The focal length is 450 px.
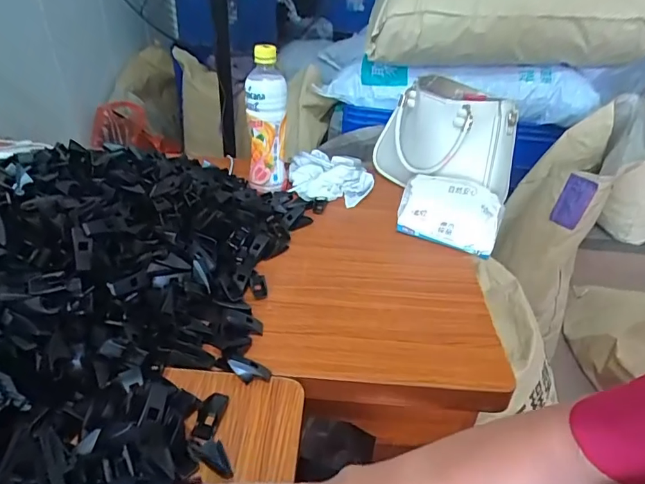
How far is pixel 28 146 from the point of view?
78.4 cm

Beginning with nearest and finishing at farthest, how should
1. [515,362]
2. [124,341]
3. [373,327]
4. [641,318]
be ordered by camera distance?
[124,341]
[373,327]
[515,362]
[641,318]

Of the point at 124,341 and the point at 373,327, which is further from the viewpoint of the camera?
the point at 373,327

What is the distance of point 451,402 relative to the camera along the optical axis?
1.420 feet

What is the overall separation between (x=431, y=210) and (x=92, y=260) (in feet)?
1.397

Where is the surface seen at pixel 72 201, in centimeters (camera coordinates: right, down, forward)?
(-25.7, -4.2, 46.9)

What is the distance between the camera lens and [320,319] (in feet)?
1.617

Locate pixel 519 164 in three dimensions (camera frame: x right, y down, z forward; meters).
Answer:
(0.459, -0.180, 1.059)

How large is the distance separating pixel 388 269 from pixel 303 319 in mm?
142

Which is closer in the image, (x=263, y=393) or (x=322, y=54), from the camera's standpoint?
(x=263, y=393)

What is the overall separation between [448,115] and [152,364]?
1.646ft

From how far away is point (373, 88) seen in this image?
42.18 inches

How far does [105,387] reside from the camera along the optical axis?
375mm

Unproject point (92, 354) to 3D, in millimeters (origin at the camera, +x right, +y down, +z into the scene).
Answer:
(-205, 100, 405)

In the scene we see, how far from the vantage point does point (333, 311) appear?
19.97 inches

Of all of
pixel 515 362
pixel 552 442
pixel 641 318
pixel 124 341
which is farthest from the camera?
pixel 641 318

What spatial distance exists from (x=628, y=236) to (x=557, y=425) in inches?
65.74

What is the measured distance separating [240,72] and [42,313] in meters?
1.344

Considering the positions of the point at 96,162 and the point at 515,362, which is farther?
the point at 515,362

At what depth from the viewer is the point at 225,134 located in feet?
4.277

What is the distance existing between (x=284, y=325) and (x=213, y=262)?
115 millimetres

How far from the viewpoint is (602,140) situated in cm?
90.8

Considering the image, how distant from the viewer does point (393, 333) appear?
0.480 meters
